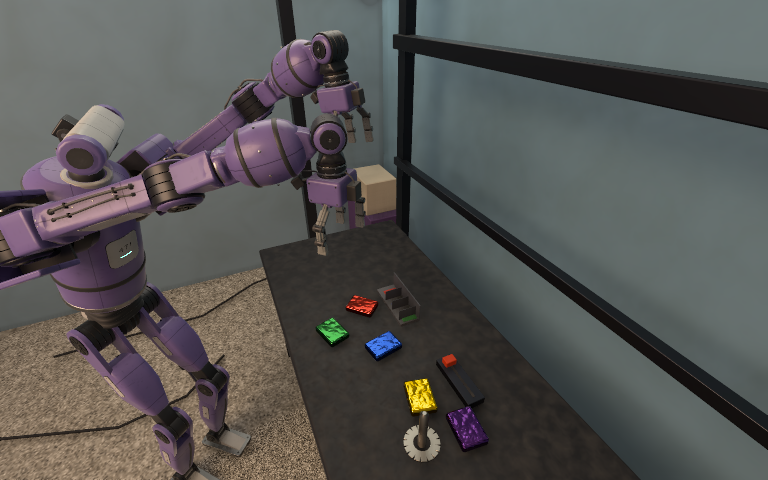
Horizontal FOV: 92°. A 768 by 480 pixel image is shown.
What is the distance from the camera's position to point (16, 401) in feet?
6.34

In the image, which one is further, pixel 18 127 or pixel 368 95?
pixel 368 95

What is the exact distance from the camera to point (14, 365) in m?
2.12

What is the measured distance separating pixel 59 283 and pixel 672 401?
72.78 inches

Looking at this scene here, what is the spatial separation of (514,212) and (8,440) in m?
2.59

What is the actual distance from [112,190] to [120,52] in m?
1.70

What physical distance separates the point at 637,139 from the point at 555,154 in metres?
0.30

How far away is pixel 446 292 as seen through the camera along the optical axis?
1538 millimetres

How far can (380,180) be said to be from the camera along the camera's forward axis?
250.7 cm

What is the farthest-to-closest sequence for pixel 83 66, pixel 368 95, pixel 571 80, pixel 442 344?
pixel 368 95 → pixel 83 66 → pixel 442 344 → pixel 571 80

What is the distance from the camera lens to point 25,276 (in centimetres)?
76.3

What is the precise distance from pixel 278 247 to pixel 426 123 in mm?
1102

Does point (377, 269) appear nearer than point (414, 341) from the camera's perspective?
No

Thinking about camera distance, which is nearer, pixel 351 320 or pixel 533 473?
pixel 533 473

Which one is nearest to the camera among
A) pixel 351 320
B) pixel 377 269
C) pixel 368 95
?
pixel 351 320

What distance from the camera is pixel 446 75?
1887 millimetres

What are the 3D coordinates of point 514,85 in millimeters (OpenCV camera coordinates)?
(521, -617, 1488)

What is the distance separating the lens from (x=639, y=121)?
3.551 feet

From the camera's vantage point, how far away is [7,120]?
1.88 metres

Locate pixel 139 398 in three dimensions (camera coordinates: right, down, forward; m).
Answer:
(-0.791, 0.513, 1.205)

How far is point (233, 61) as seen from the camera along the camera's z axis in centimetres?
215.2

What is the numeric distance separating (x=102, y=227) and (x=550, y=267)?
1.17 metres

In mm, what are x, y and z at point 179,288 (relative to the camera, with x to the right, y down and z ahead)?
(-1476, 350, 2689)
